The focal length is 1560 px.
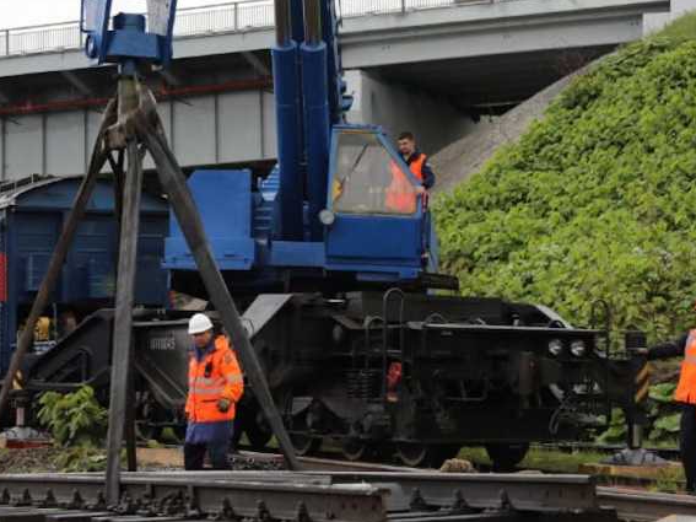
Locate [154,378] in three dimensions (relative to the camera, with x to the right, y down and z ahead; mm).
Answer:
(-1998, 1211, 16071)

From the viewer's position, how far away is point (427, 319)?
45.3 feet

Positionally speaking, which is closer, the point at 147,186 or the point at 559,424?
the point at 559,424

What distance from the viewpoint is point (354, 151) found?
1441cm

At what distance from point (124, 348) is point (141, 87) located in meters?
1.50

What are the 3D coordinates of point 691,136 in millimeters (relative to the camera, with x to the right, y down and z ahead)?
(6473, -2339, 29403)

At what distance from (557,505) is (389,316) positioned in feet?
17.5

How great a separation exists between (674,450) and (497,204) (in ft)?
48.7

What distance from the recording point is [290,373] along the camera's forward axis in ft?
46.7

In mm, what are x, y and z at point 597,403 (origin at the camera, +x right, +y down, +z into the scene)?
(2256, 1287, 14211)

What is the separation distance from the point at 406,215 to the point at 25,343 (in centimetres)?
665

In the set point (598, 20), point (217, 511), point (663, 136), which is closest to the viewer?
point (217, 511)

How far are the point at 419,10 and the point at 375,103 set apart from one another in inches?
108

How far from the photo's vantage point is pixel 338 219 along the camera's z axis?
1454cm

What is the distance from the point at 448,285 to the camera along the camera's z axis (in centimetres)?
1527

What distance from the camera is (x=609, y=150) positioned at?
30.8 metres

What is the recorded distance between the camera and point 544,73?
38.6 metres

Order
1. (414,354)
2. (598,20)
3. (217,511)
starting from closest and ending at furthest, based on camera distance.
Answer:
(217,511)
(414,354)
(598,20)

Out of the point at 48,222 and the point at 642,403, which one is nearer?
the point at 642,403

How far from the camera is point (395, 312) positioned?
1356cm

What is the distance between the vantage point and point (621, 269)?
21049 mm

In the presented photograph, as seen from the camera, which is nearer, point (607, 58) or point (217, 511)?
point (217, 511)

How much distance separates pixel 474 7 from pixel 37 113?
11416 mm
